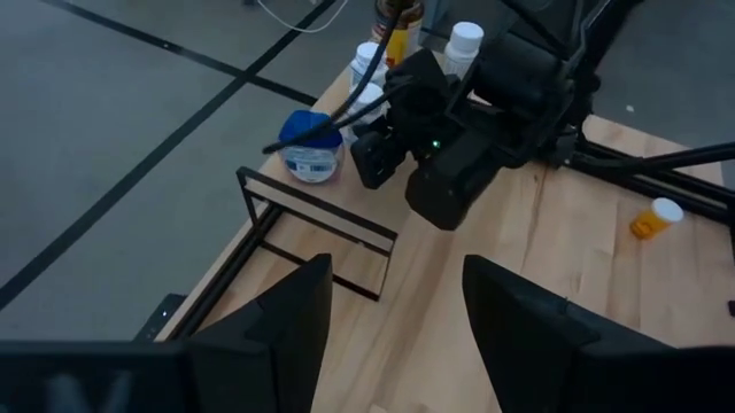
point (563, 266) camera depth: 0.601 m
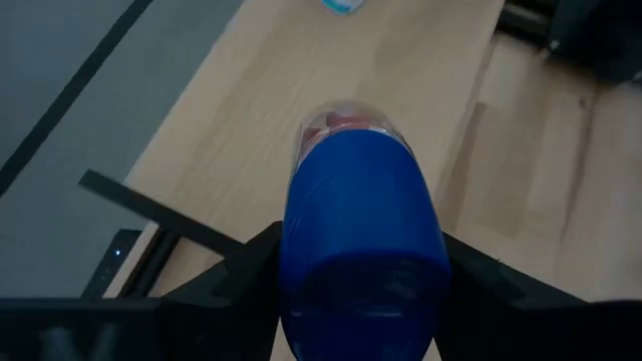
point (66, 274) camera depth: 1.151 m
